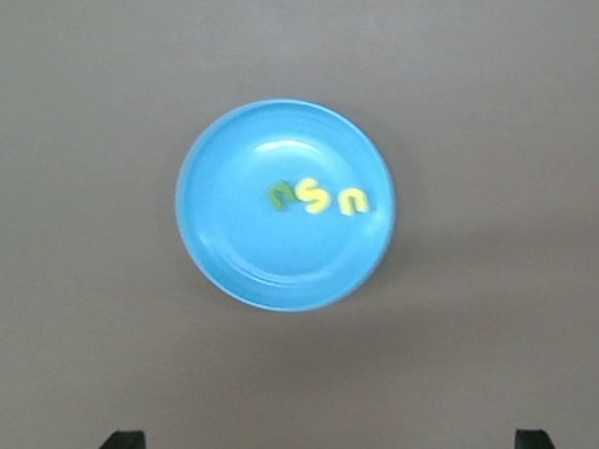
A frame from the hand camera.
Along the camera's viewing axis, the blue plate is 0.589 metres out.
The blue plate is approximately 0.200 metres in width.
